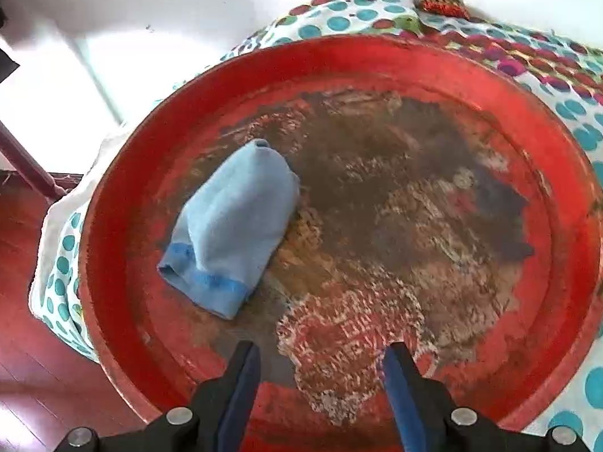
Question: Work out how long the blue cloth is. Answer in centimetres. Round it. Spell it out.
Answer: ten centimetres

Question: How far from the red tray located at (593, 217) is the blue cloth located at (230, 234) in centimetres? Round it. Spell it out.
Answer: twenty-one centimetres

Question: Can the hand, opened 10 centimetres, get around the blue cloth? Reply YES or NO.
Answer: YES

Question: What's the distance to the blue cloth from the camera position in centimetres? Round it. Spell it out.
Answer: eighteen centimetres

